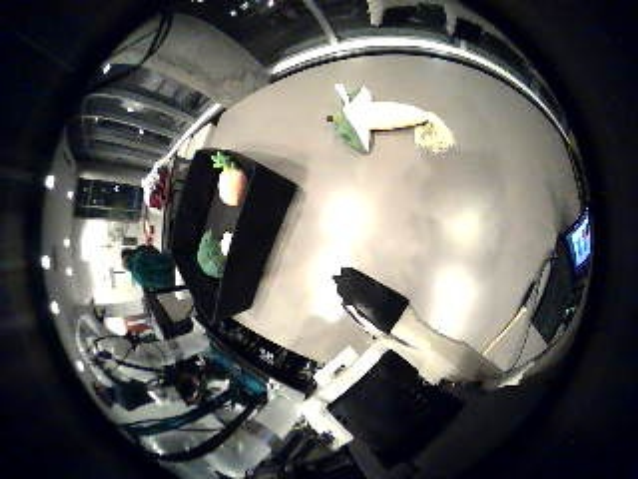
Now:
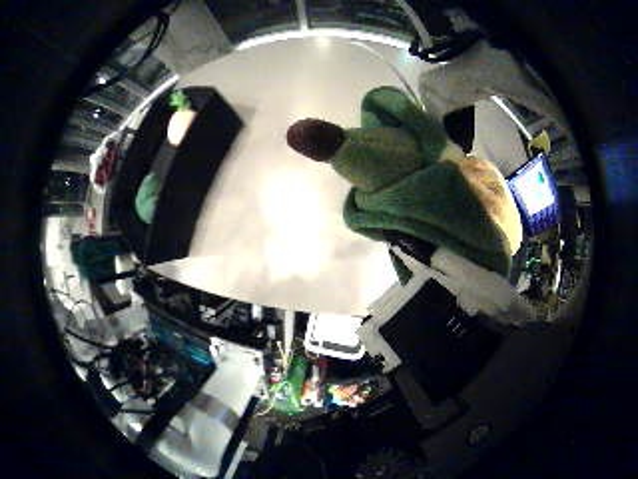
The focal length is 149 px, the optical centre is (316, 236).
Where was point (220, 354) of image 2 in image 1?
[274, 392]
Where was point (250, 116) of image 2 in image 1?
[302, 178]
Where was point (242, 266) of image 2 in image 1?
[301, 330]
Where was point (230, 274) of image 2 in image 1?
[290, 333]
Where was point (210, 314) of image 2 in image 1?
[269, 357]
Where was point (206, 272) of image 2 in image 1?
[268, 325]
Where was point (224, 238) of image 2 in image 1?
[285, 304]
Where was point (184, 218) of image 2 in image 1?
[247, 285]
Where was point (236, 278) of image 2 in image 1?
[295, 337]
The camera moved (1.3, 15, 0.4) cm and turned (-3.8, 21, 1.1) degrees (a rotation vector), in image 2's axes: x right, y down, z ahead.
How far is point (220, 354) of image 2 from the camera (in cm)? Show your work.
In image 1: (274, 392)
Lens distortion: too large to triangulate
Depth by eye ≈ 25.7 cm
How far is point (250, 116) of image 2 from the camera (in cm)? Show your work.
In image 1: (302, 178)
Lens distortion: too large to triangulate
Depth by eye ≈ 30.3 cm
